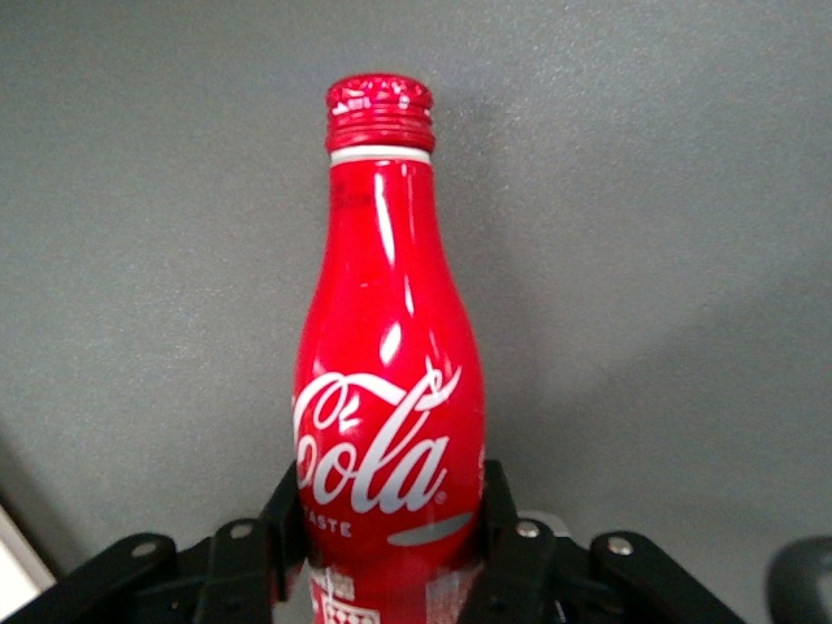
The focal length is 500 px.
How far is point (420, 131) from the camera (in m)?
0.119
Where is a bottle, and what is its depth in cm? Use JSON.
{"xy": [388, 402], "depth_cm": 10.9}
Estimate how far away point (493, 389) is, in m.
0.163
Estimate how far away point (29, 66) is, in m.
0.165
